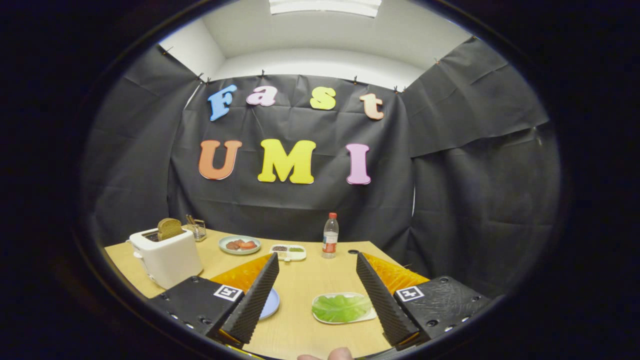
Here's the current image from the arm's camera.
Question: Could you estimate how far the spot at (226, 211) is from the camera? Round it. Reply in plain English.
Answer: Its depth is about 90 centimeters.

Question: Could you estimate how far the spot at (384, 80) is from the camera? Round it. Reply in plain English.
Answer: Its depth is about 112 centimeters.

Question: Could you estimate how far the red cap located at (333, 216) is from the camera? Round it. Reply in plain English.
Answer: Its depth is about 66 centimeters.

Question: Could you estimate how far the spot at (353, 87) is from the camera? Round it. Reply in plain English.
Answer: Its depth is about 110 centimeters.

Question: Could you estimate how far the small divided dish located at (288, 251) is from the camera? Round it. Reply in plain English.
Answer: Its depth is about 64 centimeters.

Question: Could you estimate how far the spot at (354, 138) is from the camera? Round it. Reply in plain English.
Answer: Its depth is about 108 centimeters.

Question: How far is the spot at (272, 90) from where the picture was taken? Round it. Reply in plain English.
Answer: 101 centimeters or so.

